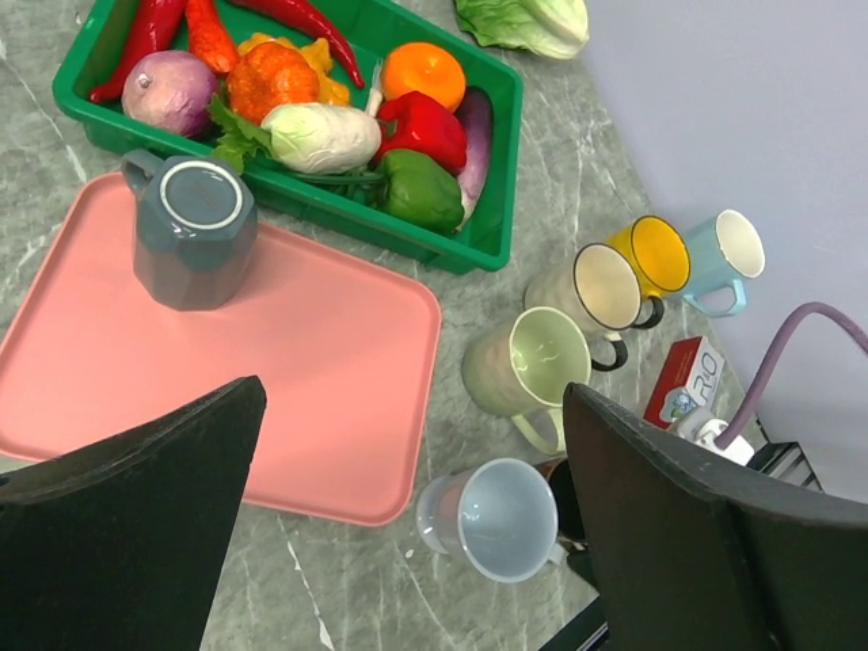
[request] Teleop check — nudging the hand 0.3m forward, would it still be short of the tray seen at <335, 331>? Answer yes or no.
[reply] No
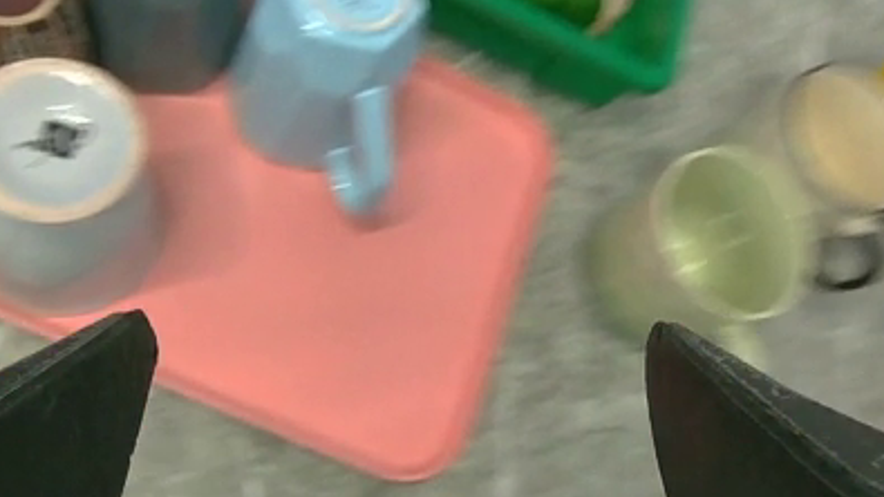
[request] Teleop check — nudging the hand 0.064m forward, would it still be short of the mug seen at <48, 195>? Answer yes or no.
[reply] Yes
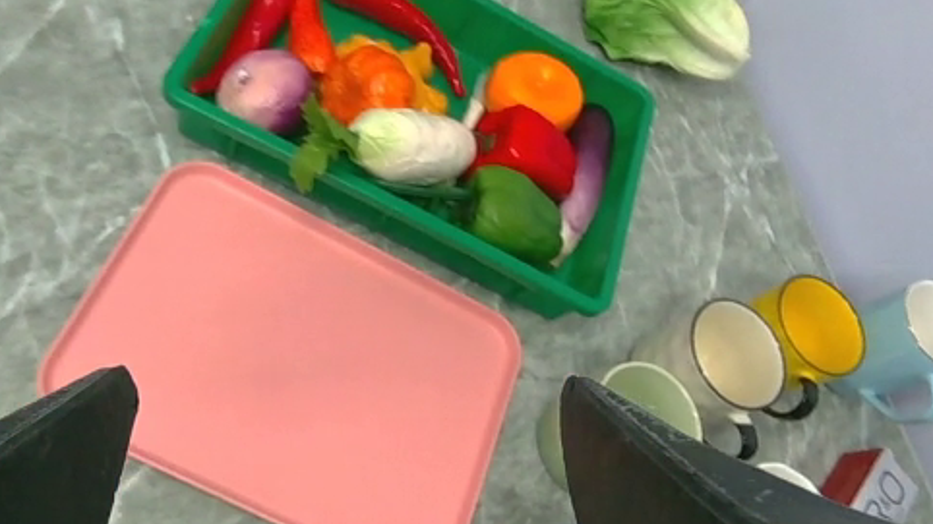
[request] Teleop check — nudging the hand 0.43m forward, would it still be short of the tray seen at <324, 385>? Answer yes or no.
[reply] No
